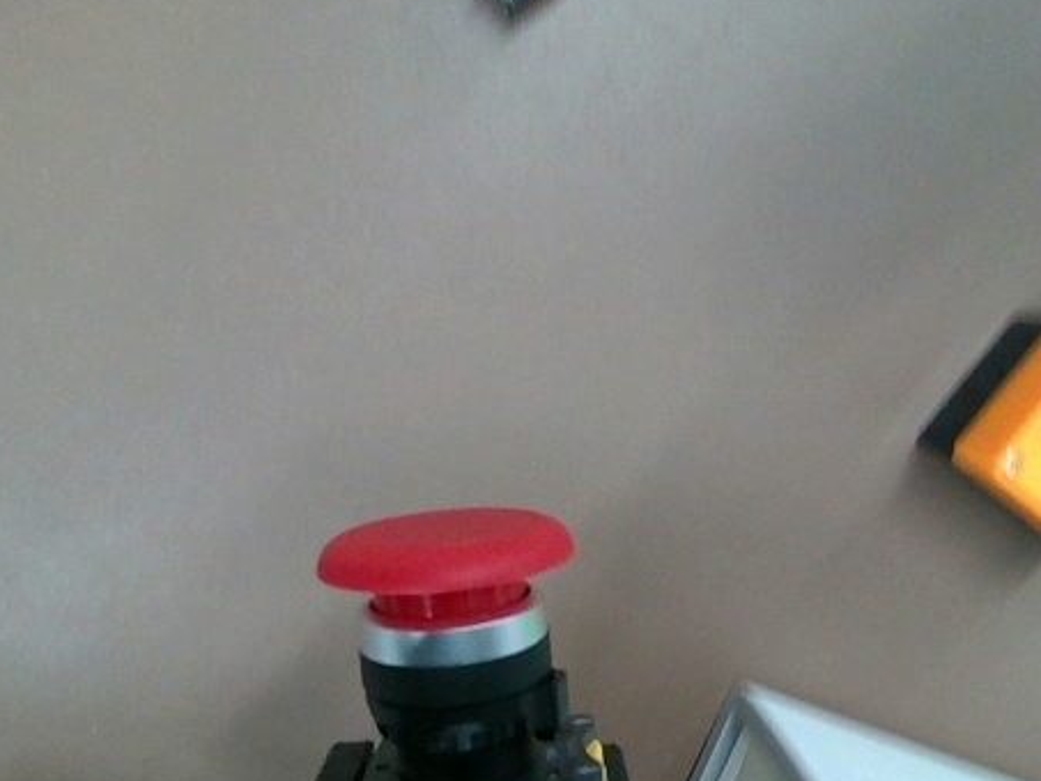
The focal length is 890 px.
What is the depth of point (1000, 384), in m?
0.374
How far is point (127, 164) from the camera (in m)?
0.361
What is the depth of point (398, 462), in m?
0.395
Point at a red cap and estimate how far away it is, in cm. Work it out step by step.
Position in the image: (440, 570)
Endpoints: (328, 583), (570, 553)
Size in the image = √((570 - 328)² + (583 - 553)²) = 244 px
True size ≈ 3.9 cm
Depth = focal length · true size / size in the image = 890 · 3.9 / 244 = 14.2 cm
